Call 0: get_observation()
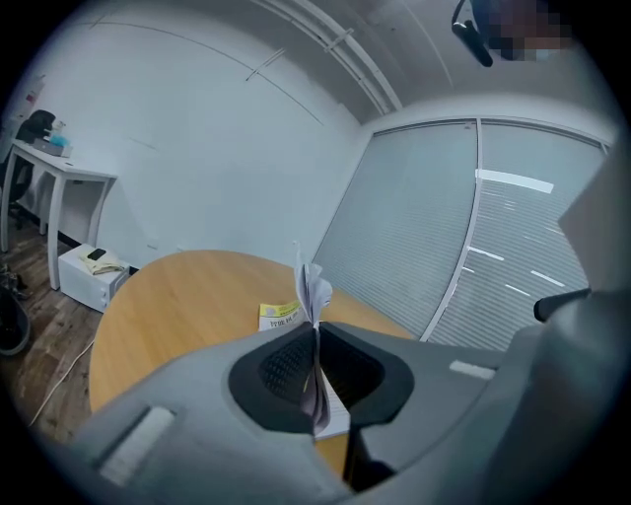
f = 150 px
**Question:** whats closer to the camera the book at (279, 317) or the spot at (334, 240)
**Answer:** The book at (279, 317)

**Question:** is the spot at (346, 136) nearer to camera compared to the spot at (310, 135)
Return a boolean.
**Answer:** False

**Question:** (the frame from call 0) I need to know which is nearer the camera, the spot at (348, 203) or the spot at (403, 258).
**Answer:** The spot at (403, 258)

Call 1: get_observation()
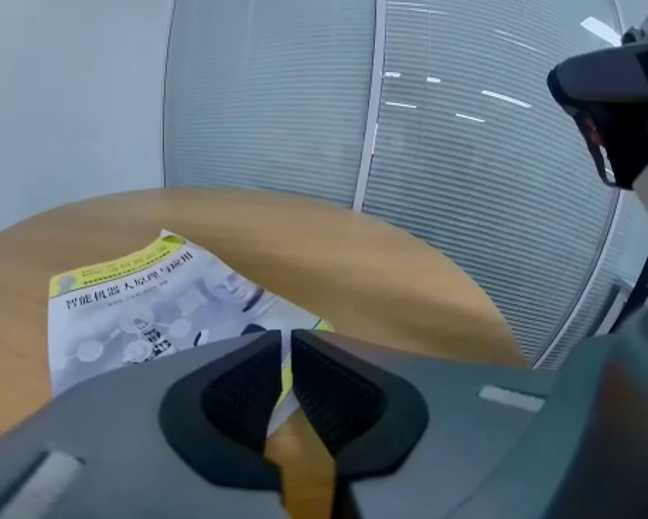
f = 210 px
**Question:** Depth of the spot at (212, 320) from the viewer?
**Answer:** 0.2 metres

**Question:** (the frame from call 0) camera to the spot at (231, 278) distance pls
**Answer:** 0.4 metres

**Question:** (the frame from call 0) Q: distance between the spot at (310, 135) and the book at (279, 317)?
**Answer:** 1.7 metres

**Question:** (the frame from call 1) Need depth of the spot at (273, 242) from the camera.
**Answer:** 0.4 metres

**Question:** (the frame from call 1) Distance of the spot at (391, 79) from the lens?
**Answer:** 0.5 metres

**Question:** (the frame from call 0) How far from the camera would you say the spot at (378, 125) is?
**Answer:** 1.3 metres

